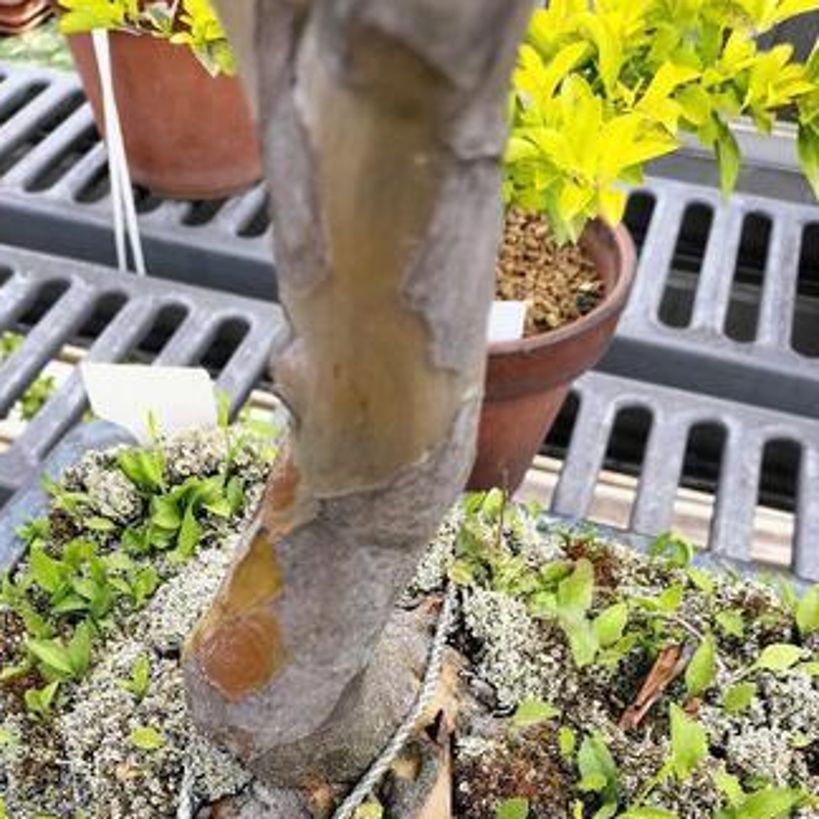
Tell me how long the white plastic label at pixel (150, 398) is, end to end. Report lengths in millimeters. 60mm
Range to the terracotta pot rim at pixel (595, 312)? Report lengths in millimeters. 774mm
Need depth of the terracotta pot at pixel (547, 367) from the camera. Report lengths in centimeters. 77.0cm
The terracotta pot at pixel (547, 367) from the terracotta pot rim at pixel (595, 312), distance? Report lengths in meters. 0.033m
